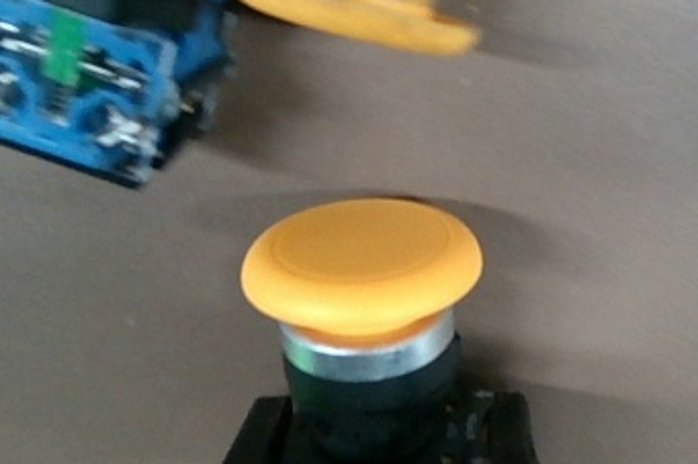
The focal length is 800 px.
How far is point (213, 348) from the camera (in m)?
0.16
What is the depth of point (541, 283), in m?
0.15
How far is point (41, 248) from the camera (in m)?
0.16
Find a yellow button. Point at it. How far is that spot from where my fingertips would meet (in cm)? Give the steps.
Where the fingertips would meet: at (388, 438), depth ≈ 16.4 cm
Yellow button: at (357, 270), depth ≈ 12.5 cm
Forward = object depth - fingertip depth = 12.5 - 16.4 = -3.9 cm
Right of the fingertips ≈ -0.2 cm
Down from the fingertips ≈ -4.1 cm
Total distance = √(forward² + right² + down²) = √((-3.9)² + (-0.2)² + (-4.1)²) = 5.7 cm
